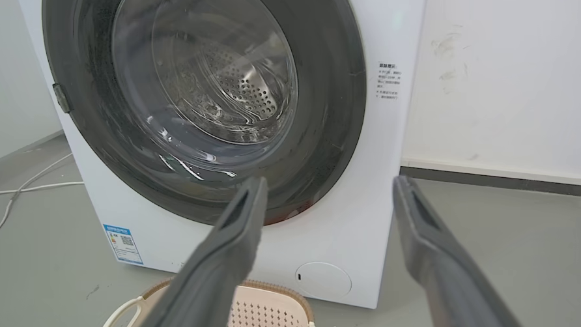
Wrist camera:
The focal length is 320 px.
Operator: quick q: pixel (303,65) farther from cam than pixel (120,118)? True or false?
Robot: False.
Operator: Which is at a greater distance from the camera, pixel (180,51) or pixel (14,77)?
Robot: Pixel (14,77) is deeper.
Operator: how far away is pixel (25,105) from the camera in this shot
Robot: I'd estimate 1262 millimetres.
